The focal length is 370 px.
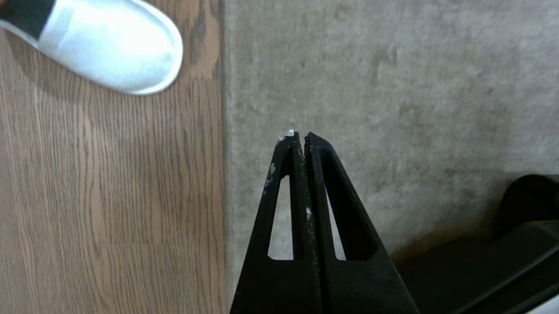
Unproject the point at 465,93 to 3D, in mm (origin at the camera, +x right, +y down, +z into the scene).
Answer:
(233, -80, 467)

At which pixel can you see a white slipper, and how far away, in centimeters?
(107, 47), 40.6 centimeters

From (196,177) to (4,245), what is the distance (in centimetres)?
30.6

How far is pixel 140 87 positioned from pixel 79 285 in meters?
0.32

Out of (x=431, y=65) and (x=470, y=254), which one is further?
(x=431, y=65)

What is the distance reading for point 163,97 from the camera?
0.47 meters

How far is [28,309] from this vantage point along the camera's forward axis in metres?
0.54

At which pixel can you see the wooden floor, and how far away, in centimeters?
[50, 192], 50.3 centimeters

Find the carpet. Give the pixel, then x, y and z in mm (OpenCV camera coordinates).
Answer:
(418, 56), at (169, -123, 455)

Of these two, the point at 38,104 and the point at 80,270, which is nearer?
the point at 38,104

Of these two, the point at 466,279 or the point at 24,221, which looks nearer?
the point at 466,279

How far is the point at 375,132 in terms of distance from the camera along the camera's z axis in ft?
1.57

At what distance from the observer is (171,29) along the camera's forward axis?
0.43m

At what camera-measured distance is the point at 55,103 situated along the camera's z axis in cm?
47.1

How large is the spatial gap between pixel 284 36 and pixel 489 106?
27.3 cm

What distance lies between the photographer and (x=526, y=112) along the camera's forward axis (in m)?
0.47

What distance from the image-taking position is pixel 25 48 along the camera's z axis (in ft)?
1.48

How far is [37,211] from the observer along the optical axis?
1.673 feet

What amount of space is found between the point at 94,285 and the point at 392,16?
0.55 m

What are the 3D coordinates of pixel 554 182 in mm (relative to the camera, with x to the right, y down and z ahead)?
(302, 28, 409)
